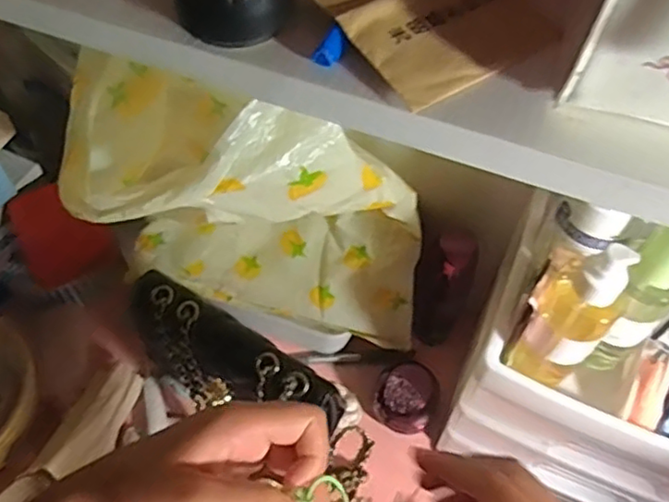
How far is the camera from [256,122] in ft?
1.097

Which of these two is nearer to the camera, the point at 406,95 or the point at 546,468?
the point at 406,95

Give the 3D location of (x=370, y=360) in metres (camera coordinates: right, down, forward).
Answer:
(0.038, 0.114, 0.686)

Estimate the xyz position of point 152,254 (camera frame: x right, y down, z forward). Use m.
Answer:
(-0.187, 0.003, 0.647)

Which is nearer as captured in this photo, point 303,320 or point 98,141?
point 98,141

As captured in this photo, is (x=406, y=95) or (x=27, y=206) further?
(x=27, y=206)

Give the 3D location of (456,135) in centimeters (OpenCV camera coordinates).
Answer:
(4.4, -4.2, 22.4)

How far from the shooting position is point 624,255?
1.192 ft

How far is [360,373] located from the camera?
682mm

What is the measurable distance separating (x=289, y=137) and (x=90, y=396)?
41.4 cm

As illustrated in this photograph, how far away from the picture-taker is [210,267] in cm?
64.9

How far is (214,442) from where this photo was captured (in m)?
0.298

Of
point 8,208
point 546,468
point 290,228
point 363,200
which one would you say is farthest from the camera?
point 8,208

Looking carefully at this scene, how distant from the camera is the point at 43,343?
0.657m

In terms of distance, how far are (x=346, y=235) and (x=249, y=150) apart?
0.245 meters

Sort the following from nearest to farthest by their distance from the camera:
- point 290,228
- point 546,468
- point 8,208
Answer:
1. point 546,468
2. point 290,228
3. point 8,208

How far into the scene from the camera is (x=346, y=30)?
23.2 cm

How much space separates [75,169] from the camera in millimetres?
392

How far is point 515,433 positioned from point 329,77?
386 millimetres

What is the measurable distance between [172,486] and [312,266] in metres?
0.346

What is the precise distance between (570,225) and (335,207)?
0.503ft

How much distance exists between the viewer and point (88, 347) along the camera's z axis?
0.668 meters

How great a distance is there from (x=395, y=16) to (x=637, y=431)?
1.144ft
